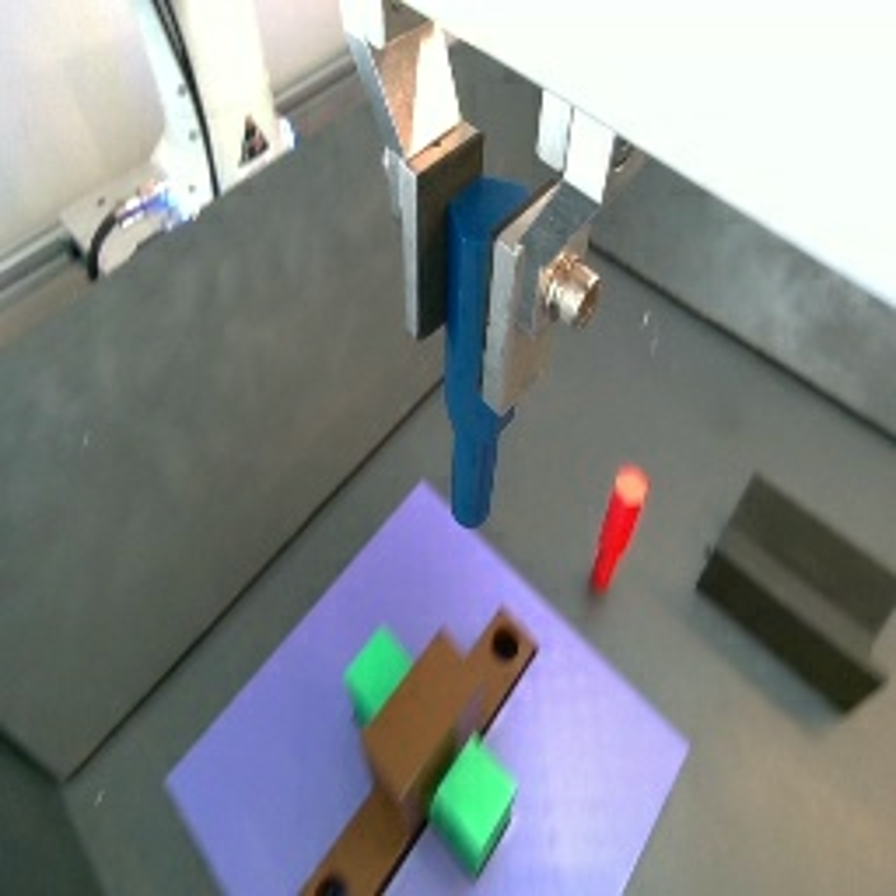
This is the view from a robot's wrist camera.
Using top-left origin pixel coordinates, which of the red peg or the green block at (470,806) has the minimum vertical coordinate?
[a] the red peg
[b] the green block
[a] the red peg
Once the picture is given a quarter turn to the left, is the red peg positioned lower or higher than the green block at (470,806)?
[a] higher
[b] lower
[a] higher
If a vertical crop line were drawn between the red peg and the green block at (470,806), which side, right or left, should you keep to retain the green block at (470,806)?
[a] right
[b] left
[b] left
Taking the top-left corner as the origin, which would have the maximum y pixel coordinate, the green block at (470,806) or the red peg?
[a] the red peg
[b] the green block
[b] the green block
